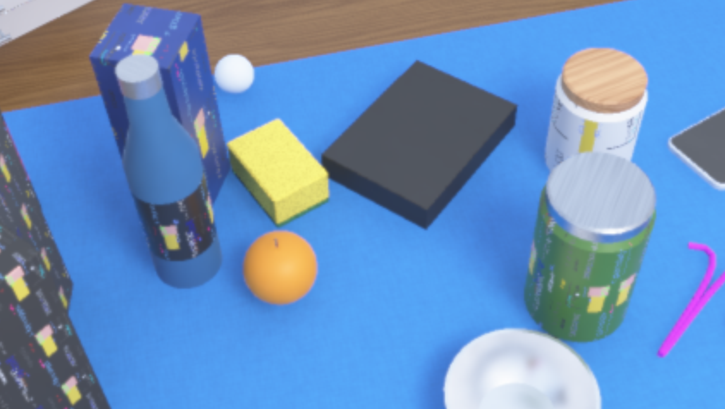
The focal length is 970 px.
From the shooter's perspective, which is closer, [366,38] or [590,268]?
[590,268]

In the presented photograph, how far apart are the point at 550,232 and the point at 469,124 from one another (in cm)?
23.1

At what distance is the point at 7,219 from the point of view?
70.0 cm

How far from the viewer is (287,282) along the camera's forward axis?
0.799m

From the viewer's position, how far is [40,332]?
2.131ft

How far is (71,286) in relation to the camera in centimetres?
84.9

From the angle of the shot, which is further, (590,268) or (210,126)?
(210,126)

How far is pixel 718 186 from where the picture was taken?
0.902 metres

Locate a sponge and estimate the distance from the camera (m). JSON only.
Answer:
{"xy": [279, 172], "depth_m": 0.881}

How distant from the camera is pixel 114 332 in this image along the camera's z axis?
2.704 feet

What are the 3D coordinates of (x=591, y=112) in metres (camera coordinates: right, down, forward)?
(0.199, -0.080, 0.836)

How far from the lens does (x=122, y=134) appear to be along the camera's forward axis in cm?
83.0

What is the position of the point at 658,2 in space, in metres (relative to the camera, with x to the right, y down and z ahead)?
(0.336, -0.229, 1.087)

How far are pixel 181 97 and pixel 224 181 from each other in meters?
0.157

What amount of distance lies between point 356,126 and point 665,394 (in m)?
0.370

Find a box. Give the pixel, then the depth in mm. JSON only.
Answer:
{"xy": [420, 143], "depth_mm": 913}

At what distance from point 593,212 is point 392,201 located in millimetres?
232

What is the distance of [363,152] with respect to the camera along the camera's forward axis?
908 mm
